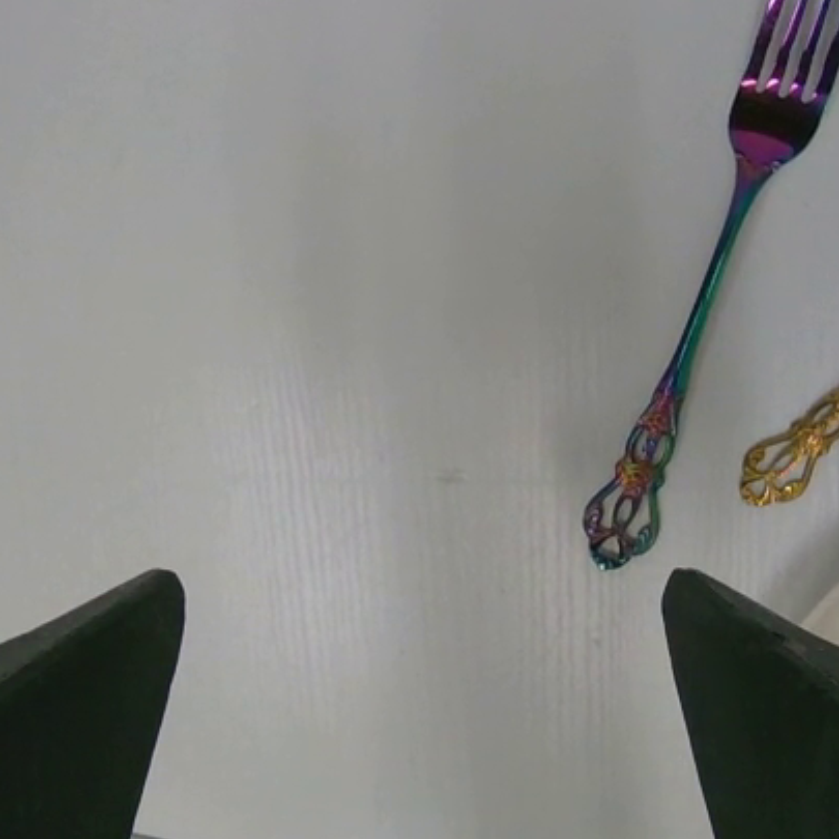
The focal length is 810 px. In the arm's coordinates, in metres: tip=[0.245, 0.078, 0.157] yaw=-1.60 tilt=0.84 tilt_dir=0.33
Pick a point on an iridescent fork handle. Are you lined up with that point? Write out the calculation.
Iridescent fork handle: pixel (622, 514)
Spot straight below the gripper: (577, 489)
Error right in the picture ≈ 0.015 m
Error up in the picture ≈ -0.009 m
Picture right, in the arm's axes = (cos(yaw), sin(yaw)) = (cos(-1.60), sin(-1.60)) = (-0.029, -1.000)
Picture up, in the arm's axes = (-sin(yaw), cos(yaw)) = (1.000, -0.029)
Move = error right × picture right + error up × picture up = 0.015 × (-0.029, -1.000) + (-0.009) × (1.000, -0.029) = (-0.009, -0.015) m
New position = tip + move = (0.245, 0.078) + (-0.009, -0.015) = (0.236, 0.063) m
Distance to move = √((-0.009)² + (-0.015)²) = 0.017 m
Lined up (within 0.02 m)? 0.017 < 0.02, so yes
